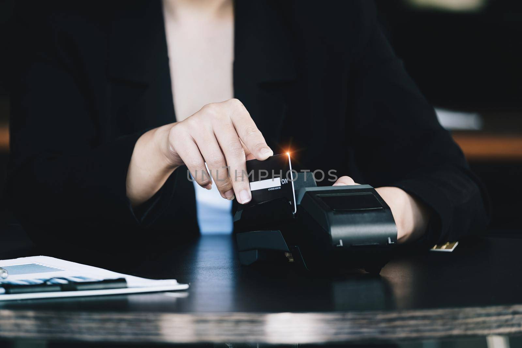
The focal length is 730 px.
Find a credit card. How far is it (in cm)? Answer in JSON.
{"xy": [271, 180], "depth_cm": 71.1}
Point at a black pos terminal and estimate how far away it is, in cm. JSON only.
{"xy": [318, 228], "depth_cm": 65.4}
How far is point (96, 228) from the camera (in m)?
0.891
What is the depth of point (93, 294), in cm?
59.4
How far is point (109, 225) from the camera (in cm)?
87.0
